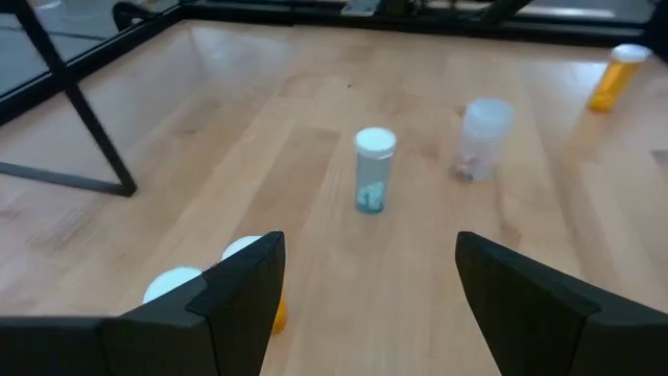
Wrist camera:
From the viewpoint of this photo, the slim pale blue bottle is 8.9 inches away.
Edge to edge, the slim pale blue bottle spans 0.9 inches.
